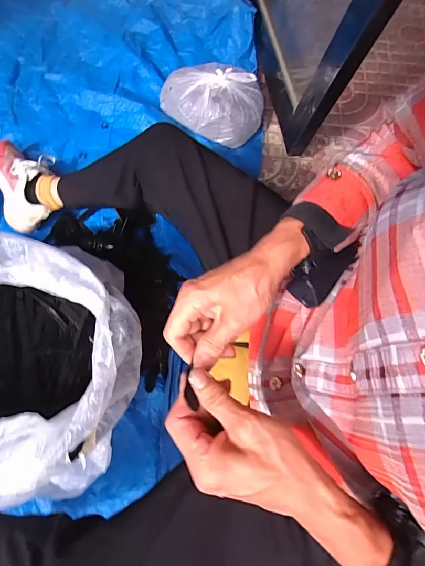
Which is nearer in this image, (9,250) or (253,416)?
(253,416)

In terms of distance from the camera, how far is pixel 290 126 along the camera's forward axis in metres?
0.927

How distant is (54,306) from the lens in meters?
0.478

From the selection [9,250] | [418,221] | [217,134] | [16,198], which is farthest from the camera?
[217,134]

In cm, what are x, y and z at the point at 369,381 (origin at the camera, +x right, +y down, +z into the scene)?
(9.2, 5.7, 24.3)

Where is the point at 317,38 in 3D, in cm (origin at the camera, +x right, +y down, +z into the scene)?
(31.1, -74.2, 103.6)

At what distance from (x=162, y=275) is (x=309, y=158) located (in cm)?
53.0

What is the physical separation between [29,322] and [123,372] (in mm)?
147

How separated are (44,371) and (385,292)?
39.2 centimetres

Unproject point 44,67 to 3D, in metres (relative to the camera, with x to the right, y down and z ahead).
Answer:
(-0.494, -0.632, 0.902)

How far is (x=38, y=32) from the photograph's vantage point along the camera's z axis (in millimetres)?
919

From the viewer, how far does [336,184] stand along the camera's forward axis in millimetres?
330

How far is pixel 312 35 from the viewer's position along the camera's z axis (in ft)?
3.413

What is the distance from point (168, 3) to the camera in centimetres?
100.5

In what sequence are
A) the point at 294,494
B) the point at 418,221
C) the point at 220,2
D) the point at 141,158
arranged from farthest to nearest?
1. the point at 220,2
2. the point at 141,158
3. the point at 294,494
4. the point at 418,221

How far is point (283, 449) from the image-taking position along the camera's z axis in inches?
10.27

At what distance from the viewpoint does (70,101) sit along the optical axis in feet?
2.892

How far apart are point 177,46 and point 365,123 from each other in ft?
2.006

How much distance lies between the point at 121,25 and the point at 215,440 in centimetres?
118.0

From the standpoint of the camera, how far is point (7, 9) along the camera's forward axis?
2.976ft

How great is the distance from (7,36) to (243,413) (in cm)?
124.0

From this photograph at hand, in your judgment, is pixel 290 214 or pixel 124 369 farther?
pixel 124 369

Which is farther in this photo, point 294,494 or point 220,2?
point 220,2
